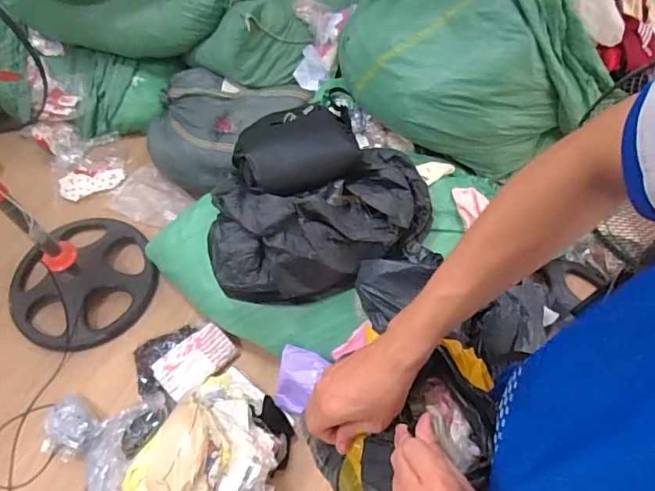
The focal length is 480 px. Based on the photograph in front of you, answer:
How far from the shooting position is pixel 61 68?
1768mm

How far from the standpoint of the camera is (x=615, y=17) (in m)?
1.241

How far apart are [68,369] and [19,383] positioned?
0.457 ft

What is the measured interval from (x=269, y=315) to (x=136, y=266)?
1.774 feet

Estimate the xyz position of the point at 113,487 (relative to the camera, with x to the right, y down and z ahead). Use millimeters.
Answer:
(-502, 568, 1108)

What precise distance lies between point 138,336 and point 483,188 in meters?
1.145

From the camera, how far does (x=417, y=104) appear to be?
1.336 metres

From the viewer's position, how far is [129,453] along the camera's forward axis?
110.3 centimetres

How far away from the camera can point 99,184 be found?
173.1 cm

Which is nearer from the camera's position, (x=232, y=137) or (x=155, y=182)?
(x=232, y=137)

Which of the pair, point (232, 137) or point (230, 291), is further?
point (232, 137)

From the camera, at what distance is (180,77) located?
1.721m

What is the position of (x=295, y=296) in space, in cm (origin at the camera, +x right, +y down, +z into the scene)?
(-8.3, 13.0, 121.3)

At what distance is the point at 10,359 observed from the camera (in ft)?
4.606

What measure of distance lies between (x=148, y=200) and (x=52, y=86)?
58.0 centimetres

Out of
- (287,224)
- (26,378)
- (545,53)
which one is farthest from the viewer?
(26,378)

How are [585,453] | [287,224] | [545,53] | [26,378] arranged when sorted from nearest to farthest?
1. [585,453]
2. [287,224]
3. [545,53]
4. [26,378]

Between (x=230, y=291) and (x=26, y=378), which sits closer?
(x=230, y=291)

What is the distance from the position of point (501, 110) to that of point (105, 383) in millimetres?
1358

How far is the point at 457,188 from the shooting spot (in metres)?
1.401

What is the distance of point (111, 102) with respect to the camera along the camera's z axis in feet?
5.692

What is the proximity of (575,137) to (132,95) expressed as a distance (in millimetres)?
1691

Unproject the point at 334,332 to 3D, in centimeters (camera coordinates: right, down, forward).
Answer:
(1.8, 23.6, 129.1)
